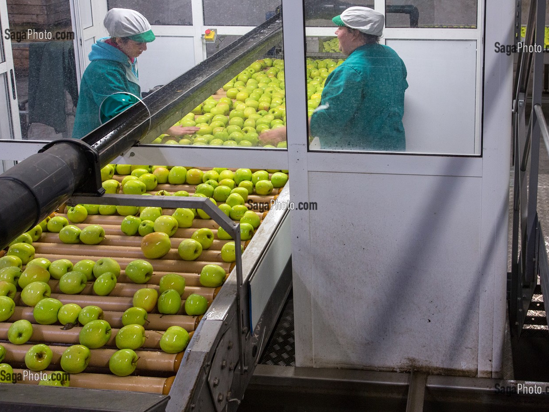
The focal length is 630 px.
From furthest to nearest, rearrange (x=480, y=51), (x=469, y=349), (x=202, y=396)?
(x=469, y=349) > (x=480, y=51) > (x=202, y=396)

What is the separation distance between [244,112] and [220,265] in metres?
0.83

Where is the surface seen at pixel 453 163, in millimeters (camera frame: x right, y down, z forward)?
(692, -166, 2422)

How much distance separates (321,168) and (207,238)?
1.77 feet

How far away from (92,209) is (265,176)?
823 mm

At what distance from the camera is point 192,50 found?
107 inches

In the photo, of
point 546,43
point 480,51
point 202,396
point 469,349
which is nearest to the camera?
point 202,396

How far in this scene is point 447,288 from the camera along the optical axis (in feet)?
8.58

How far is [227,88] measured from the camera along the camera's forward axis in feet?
9.60

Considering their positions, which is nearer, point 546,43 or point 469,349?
point 469,349

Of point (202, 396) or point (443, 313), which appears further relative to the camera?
point (443, 313)

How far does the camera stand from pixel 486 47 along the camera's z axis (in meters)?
2.24

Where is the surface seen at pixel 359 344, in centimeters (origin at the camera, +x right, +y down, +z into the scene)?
(38, 62, 280)

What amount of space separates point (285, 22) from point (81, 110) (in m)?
0.99

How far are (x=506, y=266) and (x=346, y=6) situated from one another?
1.21m

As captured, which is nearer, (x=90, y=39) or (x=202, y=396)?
(x=202, y=396)

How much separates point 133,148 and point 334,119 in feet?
2.95

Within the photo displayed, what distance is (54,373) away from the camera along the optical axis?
1.93 m

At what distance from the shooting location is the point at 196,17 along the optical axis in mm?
2635

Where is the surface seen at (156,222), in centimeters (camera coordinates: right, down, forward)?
(-48, 7, 258)

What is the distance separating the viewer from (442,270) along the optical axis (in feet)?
8.51

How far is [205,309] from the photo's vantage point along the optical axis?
7.08ft

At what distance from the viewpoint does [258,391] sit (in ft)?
8.87
